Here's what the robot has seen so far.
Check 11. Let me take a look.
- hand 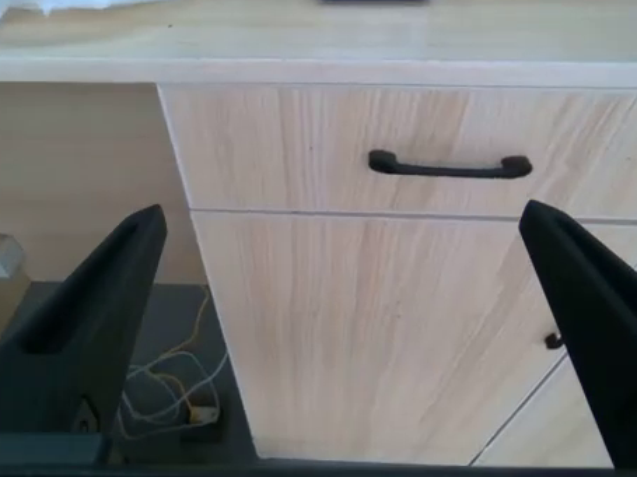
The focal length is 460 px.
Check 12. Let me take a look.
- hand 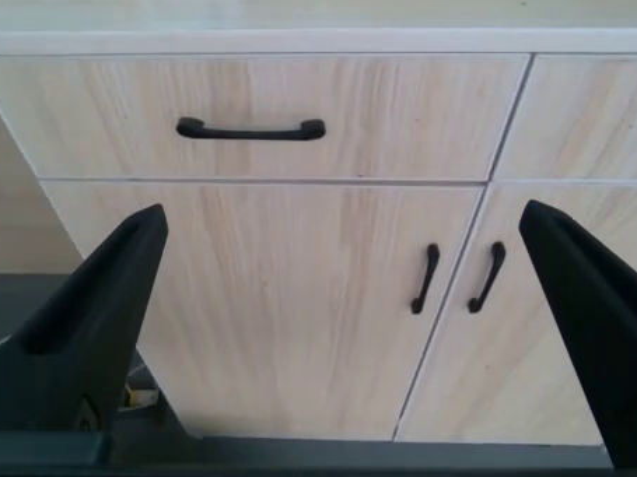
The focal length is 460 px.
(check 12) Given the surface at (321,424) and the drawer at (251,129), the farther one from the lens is the surface at (321,424).
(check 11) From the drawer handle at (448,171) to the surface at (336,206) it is 107 millimeters.
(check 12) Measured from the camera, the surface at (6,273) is 1351 millimeters away.
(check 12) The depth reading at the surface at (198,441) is 1059 millimeters.
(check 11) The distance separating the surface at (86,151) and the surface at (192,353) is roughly 549 millimeters.
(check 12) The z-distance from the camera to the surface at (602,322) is 88 millimeters.
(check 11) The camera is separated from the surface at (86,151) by 982 millimeters.
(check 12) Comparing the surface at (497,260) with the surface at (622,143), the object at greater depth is the surface at (497,260).
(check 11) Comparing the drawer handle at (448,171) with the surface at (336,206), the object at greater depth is the surface at (336,206).
